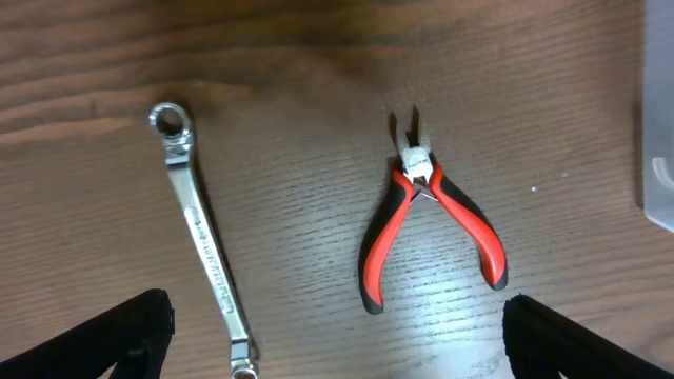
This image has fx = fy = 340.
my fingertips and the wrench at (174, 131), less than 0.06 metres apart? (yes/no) no
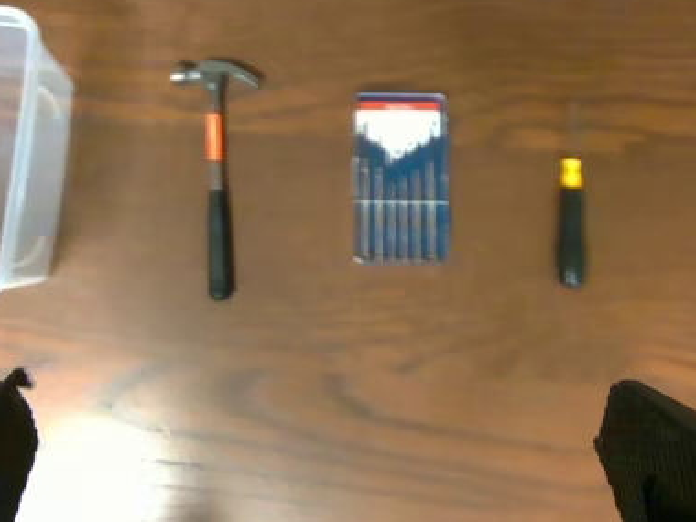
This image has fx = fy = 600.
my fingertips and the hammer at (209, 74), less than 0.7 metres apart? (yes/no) yes
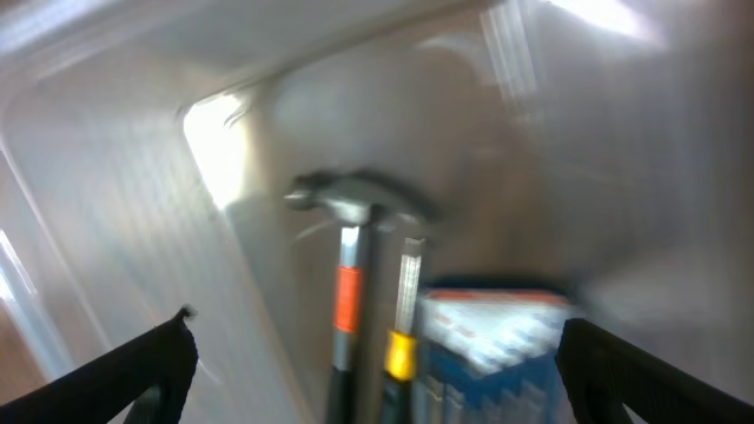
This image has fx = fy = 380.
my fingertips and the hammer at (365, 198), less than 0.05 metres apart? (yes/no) no
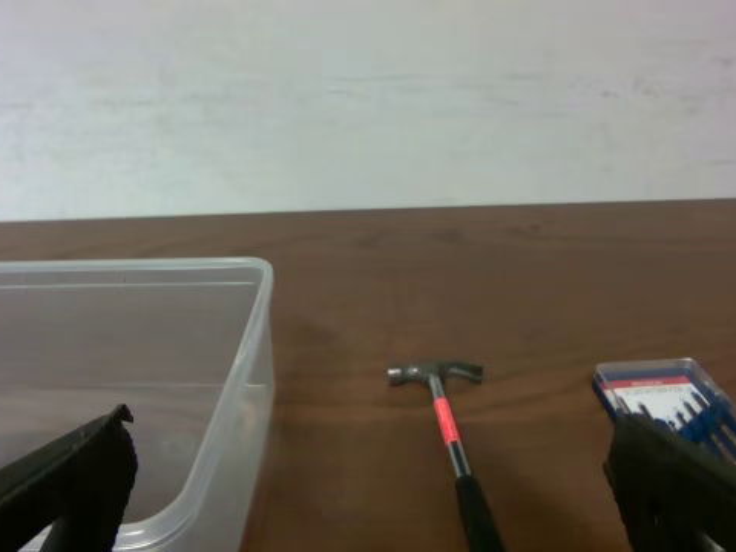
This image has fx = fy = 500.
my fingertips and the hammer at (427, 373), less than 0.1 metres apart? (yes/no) no
